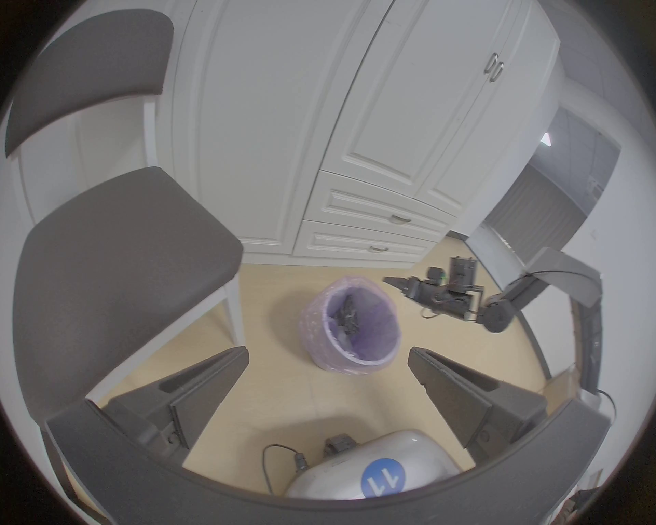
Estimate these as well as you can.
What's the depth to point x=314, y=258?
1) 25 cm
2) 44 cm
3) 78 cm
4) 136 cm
3)

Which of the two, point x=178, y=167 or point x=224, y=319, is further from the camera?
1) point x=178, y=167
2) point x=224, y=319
2)

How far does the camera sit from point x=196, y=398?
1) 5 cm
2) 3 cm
1)

